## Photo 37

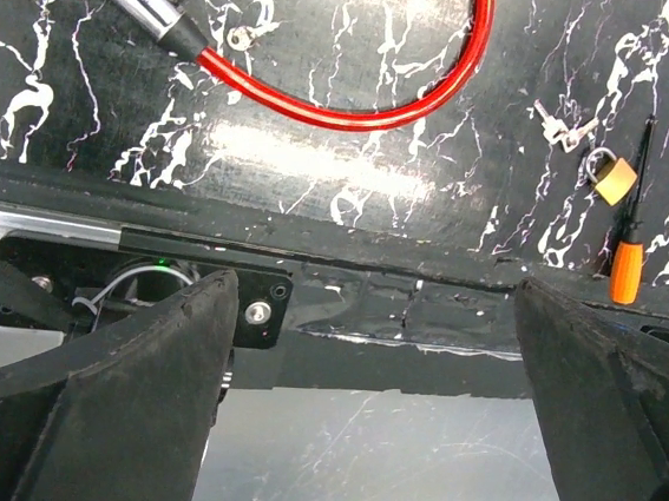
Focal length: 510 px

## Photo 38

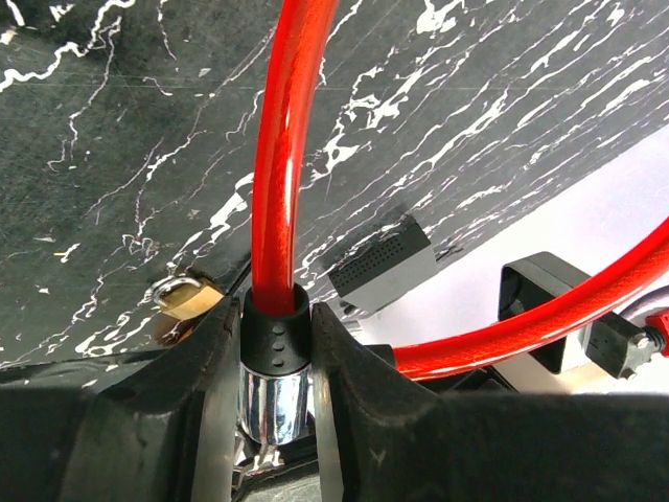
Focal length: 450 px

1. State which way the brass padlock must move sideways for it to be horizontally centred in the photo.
right
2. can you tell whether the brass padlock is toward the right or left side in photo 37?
right
